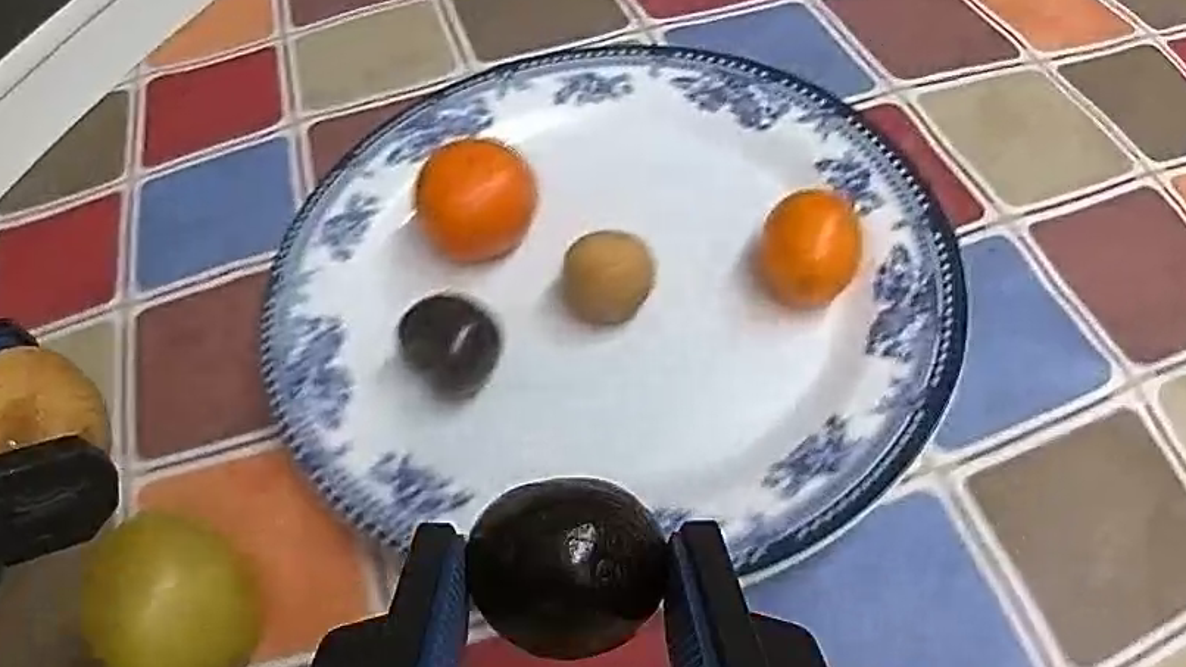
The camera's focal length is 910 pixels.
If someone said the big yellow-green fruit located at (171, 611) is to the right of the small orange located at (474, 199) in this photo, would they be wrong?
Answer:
Yes
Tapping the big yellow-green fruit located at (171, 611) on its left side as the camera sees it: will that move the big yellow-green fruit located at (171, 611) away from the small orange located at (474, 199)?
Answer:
No
